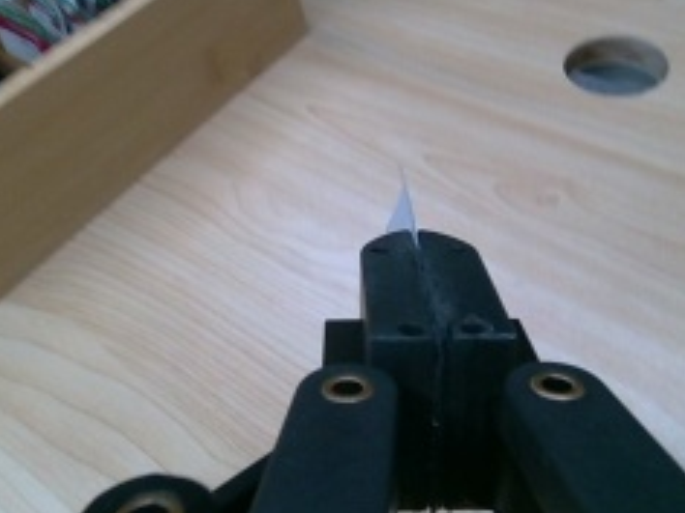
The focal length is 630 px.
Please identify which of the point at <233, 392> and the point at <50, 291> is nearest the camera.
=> point at <233, 392>
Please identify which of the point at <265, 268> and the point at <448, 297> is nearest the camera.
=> point at <448, 297>
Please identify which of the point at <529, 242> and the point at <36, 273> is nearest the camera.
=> point at <529, 242>
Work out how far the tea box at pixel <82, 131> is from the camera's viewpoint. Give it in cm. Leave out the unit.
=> 29.1
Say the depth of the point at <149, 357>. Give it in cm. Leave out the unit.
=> 25.8
